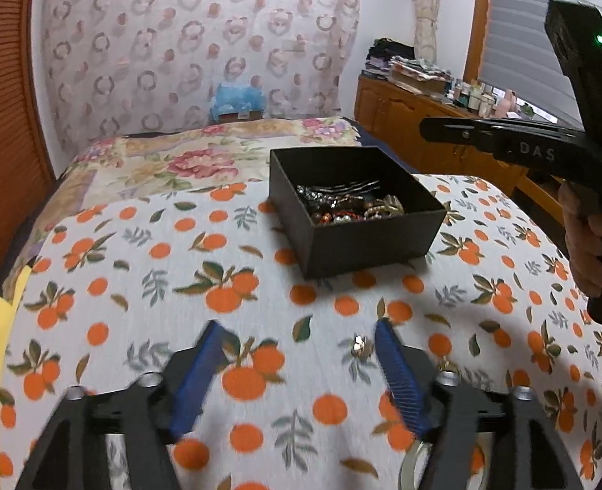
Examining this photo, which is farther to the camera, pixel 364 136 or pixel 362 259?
pixel 364 136

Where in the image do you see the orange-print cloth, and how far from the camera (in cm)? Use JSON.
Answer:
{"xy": [141, 271], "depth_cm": 21.3}

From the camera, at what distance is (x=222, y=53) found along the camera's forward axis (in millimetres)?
1562

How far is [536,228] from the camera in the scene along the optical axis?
13.20 inches

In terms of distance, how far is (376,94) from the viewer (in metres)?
1.878

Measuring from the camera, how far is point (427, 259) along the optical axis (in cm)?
25.6

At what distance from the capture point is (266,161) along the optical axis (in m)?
1.030

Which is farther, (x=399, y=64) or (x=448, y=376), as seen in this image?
(x=399, y=64)

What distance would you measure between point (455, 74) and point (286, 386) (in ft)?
7.356

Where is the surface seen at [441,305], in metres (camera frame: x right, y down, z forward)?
(0.121, 0.051, 0.214)

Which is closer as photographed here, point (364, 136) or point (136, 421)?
point (136, 421)

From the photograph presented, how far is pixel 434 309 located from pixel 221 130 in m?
1.291

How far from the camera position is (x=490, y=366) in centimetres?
17.0

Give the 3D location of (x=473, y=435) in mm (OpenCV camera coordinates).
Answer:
(44, 48, 49)

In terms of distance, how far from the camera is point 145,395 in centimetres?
6.4

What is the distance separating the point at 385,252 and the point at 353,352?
0.091 m

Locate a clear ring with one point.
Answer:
(422,471)

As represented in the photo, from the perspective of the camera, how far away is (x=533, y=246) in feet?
0.976

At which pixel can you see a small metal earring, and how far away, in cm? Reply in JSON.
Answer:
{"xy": [358, 345], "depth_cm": 18.1}

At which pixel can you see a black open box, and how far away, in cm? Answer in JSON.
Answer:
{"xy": [358, 225], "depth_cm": 19.5}

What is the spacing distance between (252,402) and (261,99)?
2043 mm
